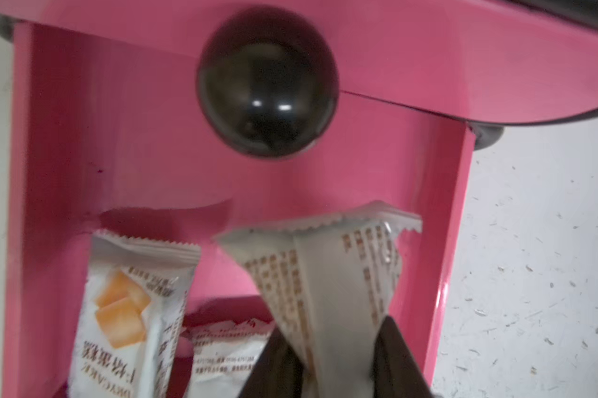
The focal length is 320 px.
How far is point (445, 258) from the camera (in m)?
0.141
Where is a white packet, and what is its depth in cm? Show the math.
Location: (141, 270)
Edges: (77, 327), (176, 344)
Size in pixels = √((176 − 77)² + (344 − 327)²) = 100 px
True size ≈ 4.2 cm
Depth = focal length × true size ÷ size in pixels = 320 × 4.2 ÷ 100 = 13.4 cm
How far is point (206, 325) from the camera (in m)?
0.152
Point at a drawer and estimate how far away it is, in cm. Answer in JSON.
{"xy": [122, 161], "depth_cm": 14.0}
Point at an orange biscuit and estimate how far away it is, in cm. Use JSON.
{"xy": [119, 320], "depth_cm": 13.0}
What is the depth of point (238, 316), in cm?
15.8
